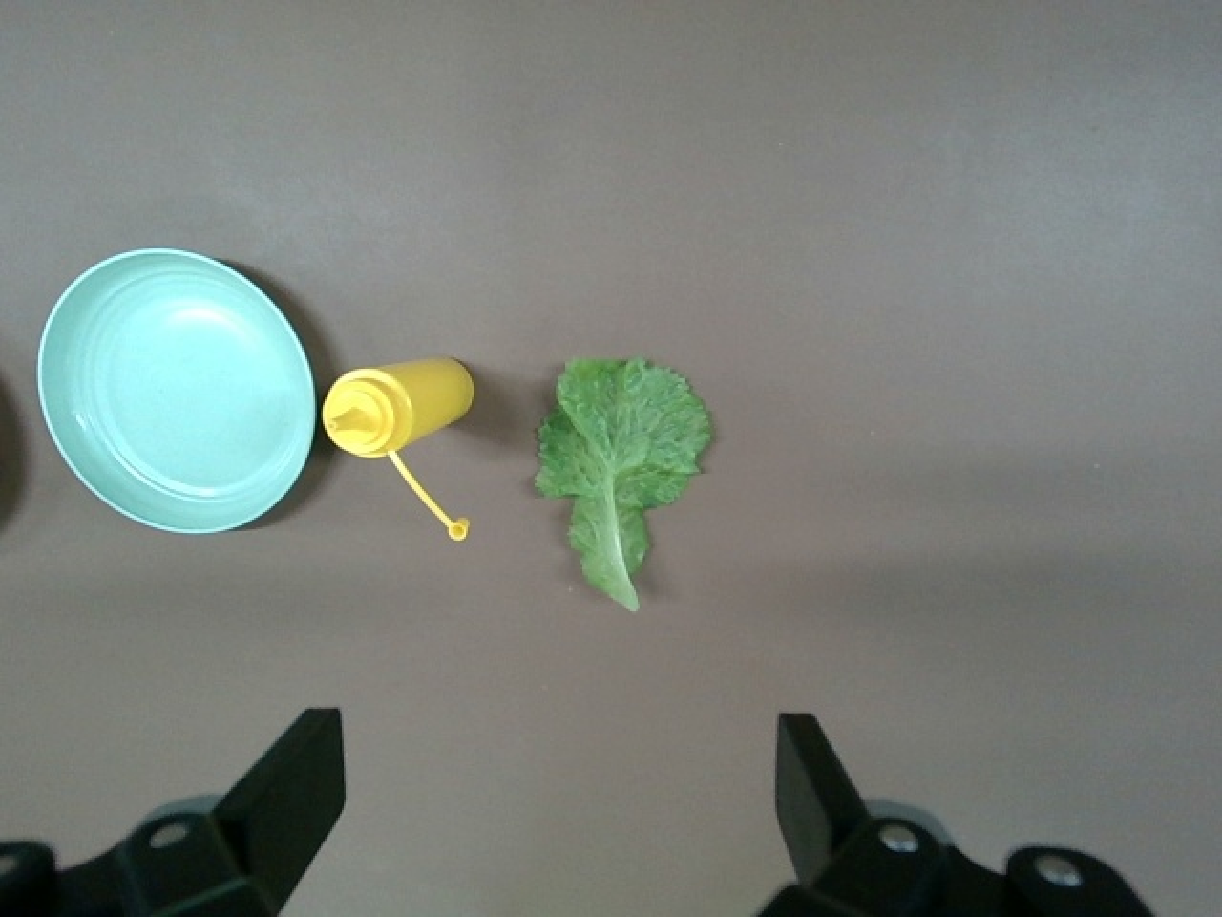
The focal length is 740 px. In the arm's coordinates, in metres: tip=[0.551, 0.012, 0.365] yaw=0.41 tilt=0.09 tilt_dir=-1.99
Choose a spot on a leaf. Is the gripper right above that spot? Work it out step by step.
Leaf: pixel (625, 434)
Where the gripper would land: (628, 460)
Error right in the picture ≈ -0.002 m
Error up in the picture ≈ 0.016 m
Picture right, in the arm's axes = (cos(yaw), sin(yaw)) = (cos(0.41), sin(0.41)) = (0.917, 0.399)
Picture up, in the arm's axes = (-sin(yaw), cos(yaw)) = (-0.399, 0.917)
Move = error right × picture right + error up × picture up = -0.002 × (0.917, 0.399) + 0.016 × (-0.399, 0.917) = (-0.008, 0.014) m
Target = tip + move = (0.551, 0.012) + (-0.008, 0.014) = (0.543, 0.026) m
Distance to move = √((-0.008)² + 0.014²) = 0.016 m
Lined up (within 0.02 m)? 0.016 < 0.02, so yes
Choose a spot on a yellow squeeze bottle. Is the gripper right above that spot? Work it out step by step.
Yellow squeeze bottle: pixel (379, 409)
Where the gripper would land: (628, 460)
Error right in the picture ≈ -0.121 m
Error up in the picture ≈ 0.048 m
Picture right, in the arm's axes = (cos(yaw), sin(yaw)) = (cos(0.41), sin(0.41)) = (0.917, 0.399)
Picture up, in the arm's axes = (-sin(yaw), cos(yaw)) = (-0.399, 0.917)
Move = error right × picture right + error up × picture up = -0.121 × (0.917, 0.399) + 0.048 × (-0.399, 0.917) = (-0.130, -0.004) m
Target = tip + move = (0.551, 0.012) + (-0.130, -0.004) = (0.421, 0.008) m
Distance to move = √((-0.130)² + (-0.004)²) = 0.130 m
Lined up (within 0.02 m)? 0.130 ≥ 0.02, so no
